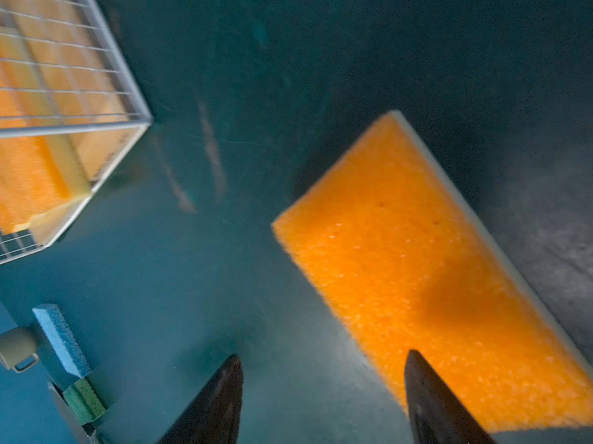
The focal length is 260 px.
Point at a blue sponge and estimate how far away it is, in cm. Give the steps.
Location: (47, 312)
Edges: (42, 304), (83, 377)
Size in pixels = √((83 − 42)² + (377 − 304)²) = 84 px
True size ≈ 12.7 cm
Depth = focal length × true size / size in pixels = 260 × 12.7 / 84 = 39.3 cm
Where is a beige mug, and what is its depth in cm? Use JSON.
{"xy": [13, 345], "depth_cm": 53.0}
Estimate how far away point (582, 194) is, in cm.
8.4
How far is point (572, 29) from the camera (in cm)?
7.4
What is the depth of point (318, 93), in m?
0.11
